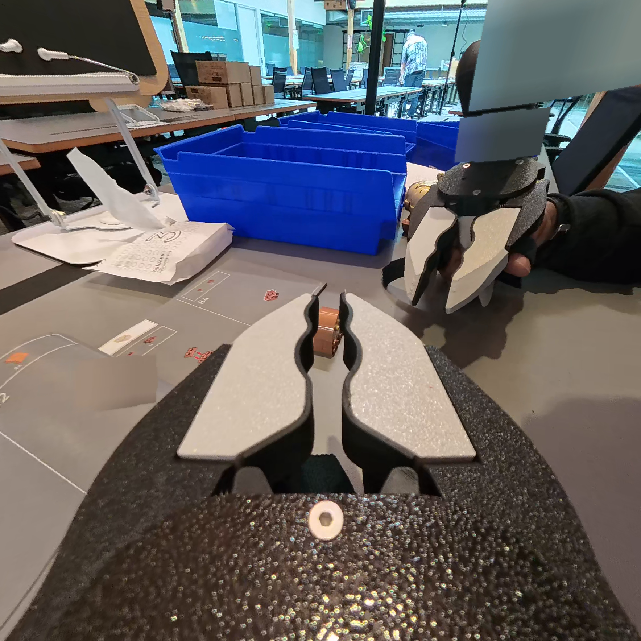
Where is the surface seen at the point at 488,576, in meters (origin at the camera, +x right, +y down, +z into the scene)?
(0.025, 0.038, 0.042)

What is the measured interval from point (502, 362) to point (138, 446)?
25.3 cm

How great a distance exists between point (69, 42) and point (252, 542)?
0.565 meters

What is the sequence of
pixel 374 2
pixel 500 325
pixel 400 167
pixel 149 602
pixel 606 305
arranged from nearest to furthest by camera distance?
pixel 149 602, pixel 500 325, pixel 606 305, pixel 400 167, pixel 374 2

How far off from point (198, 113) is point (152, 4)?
15.862ft

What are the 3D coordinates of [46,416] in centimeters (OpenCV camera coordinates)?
(-14.5, 5.1, 16.1)

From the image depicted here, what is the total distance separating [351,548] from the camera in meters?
0.046

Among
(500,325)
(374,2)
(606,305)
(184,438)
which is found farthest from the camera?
(374,2)

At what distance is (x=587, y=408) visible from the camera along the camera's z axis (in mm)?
201

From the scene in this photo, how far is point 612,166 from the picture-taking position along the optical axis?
1225mm

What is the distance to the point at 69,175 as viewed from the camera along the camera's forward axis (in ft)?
5.041

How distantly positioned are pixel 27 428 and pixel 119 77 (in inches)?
17.96

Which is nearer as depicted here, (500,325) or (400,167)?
(500,325)

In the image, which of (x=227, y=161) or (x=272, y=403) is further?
(x=227, y=161)

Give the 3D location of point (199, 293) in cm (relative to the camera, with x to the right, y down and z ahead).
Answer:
(-12.2, -2.8, 30.2)

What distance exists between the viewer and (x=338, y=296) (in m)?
0.302

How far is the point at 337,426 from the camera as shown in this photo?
0.193m

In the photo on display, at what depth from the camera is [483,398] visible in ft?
0.244

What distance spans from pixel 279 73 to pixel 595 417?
6.201m

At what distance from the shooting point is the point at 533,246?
20.9cm

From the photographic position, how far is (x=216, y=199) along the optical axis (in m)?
0.375

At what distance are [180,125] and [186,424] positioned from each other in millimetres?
2095

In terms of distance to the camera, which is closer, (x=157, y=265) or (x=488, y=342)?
(x=488, y=342)
